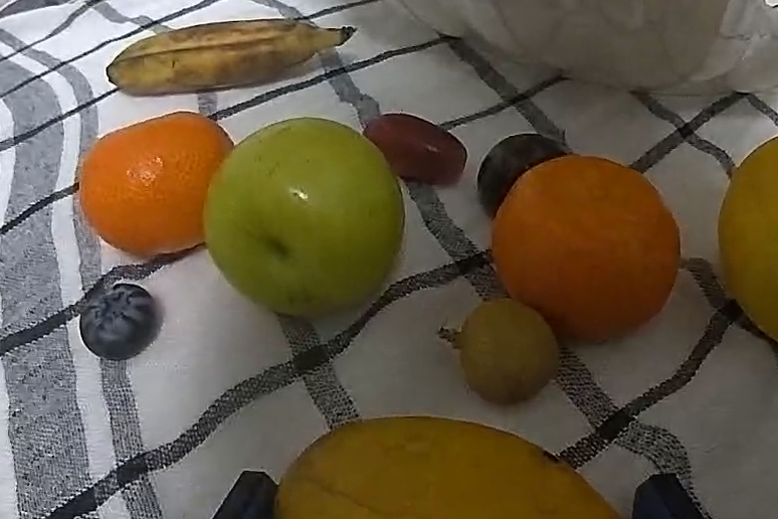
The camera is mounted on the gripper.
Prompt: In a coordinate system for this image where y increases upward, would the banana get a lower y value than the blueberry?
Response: no

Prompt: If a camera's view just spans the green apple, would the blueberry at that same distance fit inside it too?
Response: yes

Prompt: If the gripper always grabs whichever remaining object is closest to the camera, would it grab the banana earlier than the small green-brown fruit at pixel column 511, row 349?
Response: no

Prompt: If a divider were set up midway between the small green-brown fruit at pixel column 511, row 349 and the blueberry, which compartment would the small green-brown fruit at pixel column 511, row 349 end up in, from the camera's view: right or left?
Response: right

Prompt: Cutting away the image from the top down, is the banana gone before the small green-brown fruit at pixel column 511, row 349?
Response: yes

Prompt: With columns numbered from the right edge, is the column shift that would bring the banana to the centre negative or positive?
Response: negative

